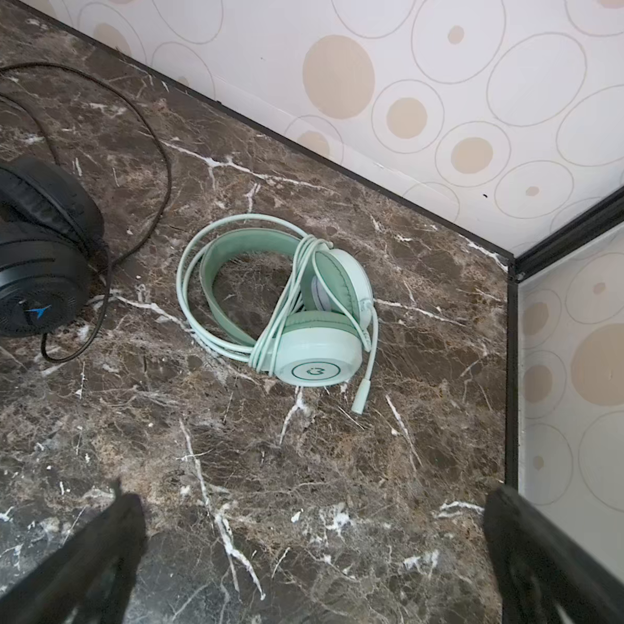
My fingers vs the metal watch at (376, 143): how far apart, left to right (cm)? can't see any metal watch
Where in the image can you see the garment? garment not visible
